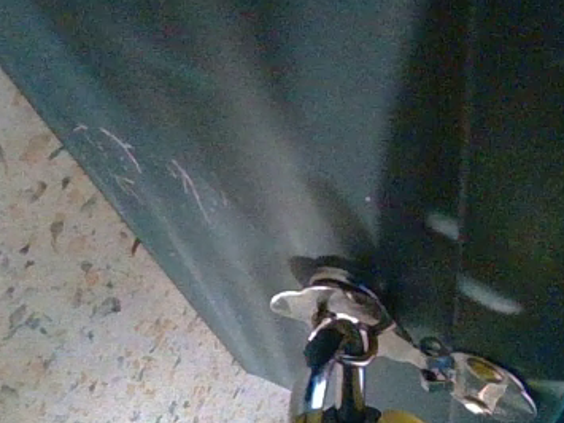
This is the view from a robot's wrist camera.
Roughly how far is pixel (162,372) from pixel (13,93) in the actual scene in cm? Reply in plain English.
Approximately 7.3 cm.
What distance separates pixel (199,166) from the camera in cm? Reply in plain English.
Pixel (199,166) sits about 8.0 cm away.
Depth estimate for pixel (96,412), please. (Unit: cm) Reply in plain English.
It's roughly 11.6 cm from the lens.
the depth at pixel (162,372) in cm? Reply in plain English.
Depth: 13.4 cm.
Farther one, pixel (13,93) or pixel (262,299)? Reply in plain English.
I'd go with pixel (262,299).
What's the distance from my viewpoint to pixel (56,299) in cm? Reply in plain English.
9.9 cm or so.
